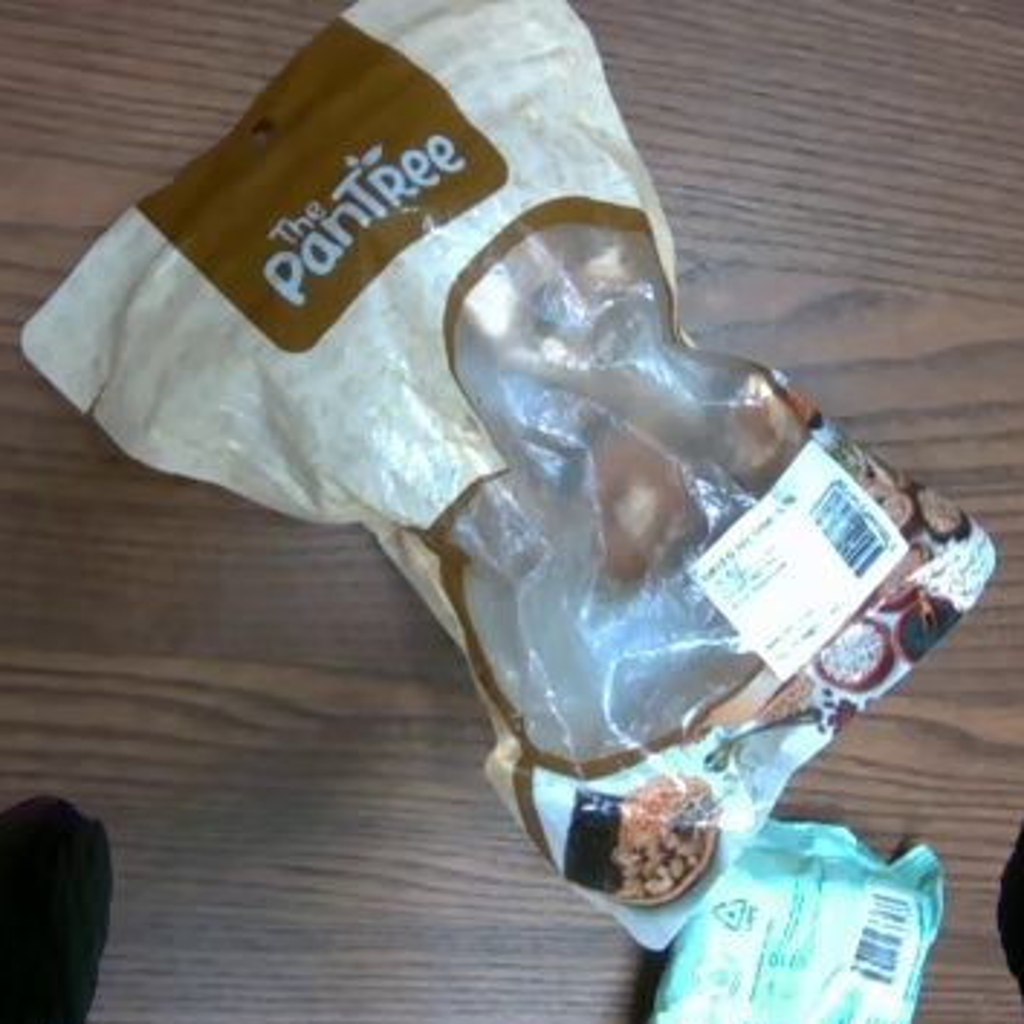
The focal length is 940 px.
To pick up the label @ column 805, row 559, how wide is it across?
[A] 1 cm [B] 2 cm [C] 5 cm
C
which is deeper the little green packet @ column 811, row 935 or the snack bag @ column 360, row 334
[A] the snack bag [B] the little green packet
B
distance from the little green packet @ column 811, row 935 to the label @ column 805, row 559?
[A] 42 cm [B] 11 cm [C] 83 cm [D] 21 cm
B
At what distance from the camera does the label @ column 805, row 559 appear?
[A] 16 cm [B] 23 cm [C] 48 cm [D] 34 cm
B
